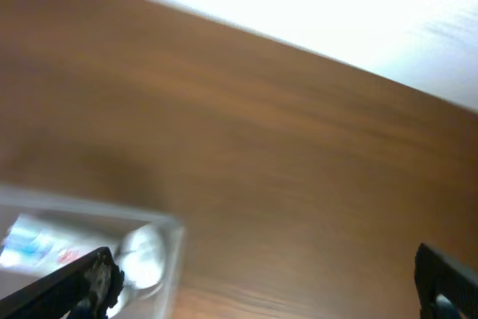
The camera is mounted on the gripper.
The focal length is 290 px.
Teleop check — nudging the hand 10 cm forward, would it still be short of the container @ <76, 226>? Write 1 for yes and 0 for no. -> 1
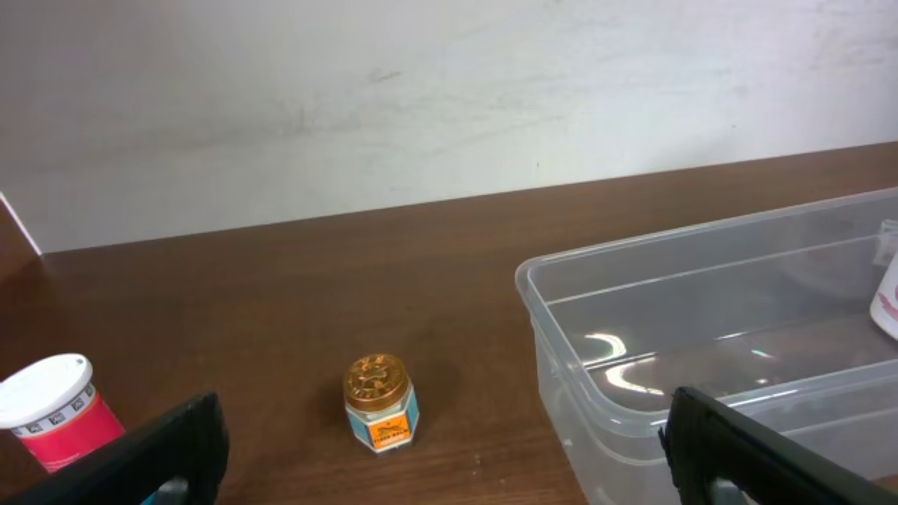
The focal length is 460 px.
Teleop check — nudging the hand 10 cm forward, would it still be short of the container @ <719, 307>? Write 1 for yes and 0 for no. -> 1
